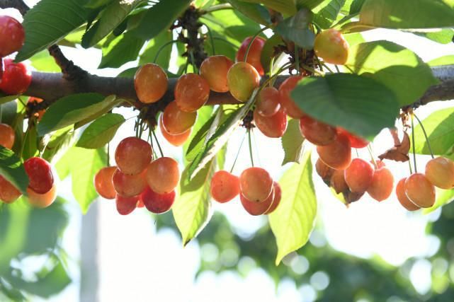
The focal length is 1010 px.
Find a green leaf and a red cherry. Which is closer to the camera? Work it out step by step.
Green leaf: at (294, 208), depth ≈ 66.6 cm
Red cherry: at (252, 53), depth ≈ 60.2 cm
Depths: 60.2 < 66.6
Closer: red cherry
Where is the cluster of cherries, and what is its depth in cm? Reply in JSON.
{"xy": [139, 178], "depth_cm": 59.4}
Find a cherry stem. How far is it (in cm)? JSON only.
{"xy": [413, 145], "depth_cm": 61.6}
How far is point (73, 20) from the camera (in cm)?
53.7
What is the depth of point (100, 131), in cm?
61.0
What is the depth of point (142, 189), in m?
0.596
